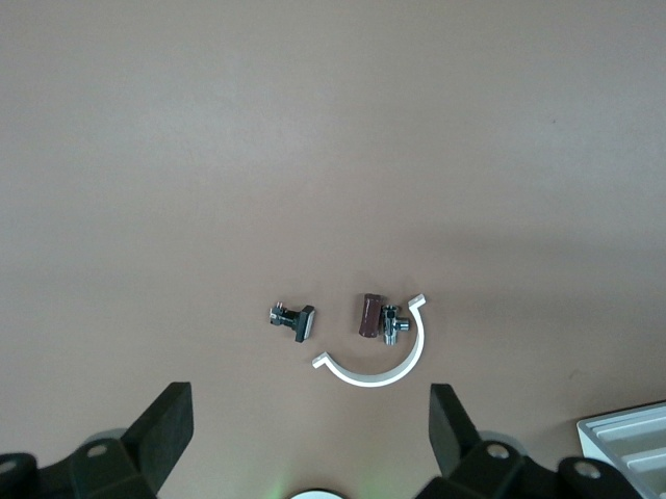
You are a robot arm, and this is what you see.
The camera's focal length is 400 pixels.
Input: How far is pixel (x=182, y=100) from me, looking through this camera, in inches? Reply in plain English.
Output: The range from the camera to pixel (x=182, y=100) is 22.6 in.
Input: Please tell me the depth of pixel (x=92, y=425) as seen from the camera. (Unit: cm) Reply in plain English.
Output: Pixel (x=92, y=425) appears at a camera distance of 67.8 cm.
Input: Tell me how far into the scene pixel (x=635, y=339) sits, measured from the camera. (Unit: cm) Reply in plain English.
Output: The z-distance from the camera to pixel (x=635, y=339) is 60.9 cm.
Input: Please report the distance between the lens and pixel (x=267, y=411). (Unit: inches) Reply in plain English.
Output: The range from the camera to pixel (x=267, y=411) is 25.9 in.
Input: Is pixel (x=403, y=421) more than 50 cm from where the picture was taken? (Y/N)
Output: Y
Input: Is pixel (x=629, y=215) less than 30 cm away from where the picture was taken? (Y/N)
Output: N
